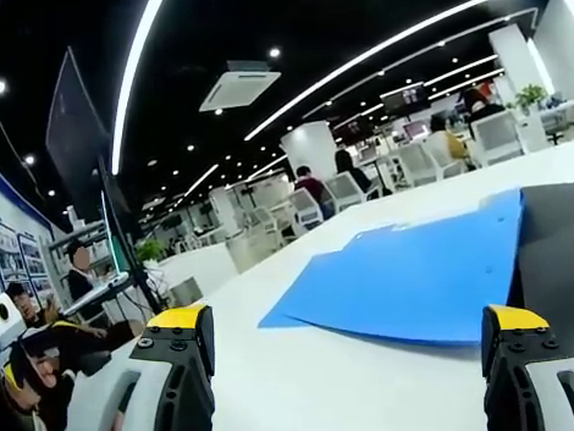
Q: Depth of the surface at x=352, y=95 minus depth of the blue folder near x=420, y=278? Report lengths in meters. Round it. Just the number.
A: 4.9
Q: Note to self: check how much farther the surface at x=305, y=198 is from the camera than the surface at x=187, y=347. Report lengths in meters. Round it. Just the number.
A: 3.8
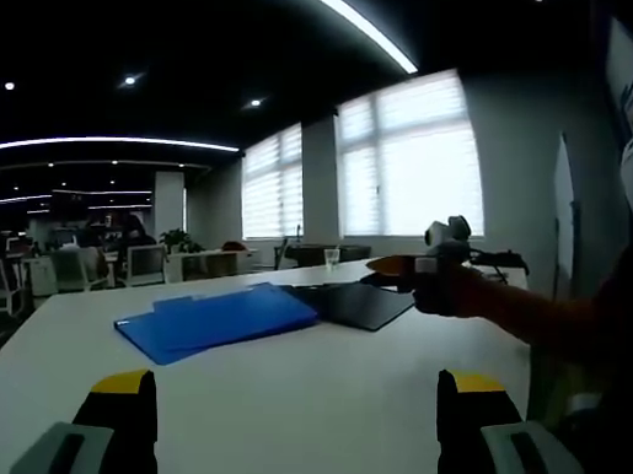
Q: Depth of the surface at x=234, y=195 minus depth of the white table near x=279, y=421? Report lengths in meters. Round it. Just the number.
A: 5.9
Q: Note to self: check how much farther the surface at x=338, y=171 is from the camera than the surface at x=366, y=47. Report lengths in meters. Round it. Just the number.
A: 1.0
